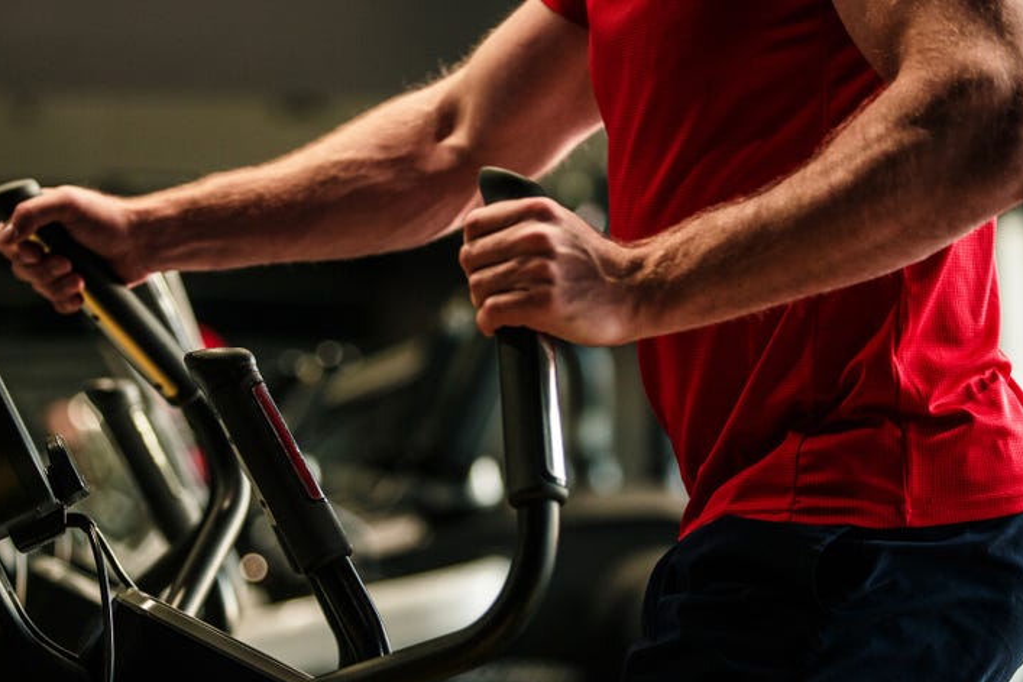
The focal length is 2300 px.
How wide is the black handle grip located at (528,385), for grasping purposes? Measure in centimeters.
4
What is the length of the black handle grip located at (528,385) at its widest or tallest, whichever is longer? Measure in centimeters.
22
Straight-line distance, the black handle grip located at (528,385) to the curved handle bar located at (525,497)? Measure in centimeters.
8
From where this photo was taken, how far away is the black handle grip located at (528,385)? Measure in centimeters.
151
